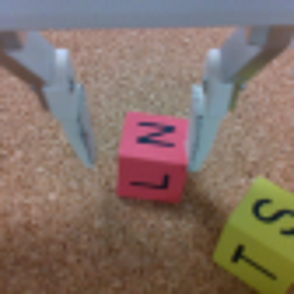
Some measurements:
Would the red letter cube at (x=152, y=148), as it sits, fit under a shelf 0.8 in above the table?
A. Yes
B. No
B
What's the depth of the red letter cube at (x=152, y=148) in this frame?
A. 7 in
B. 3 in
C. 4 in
A
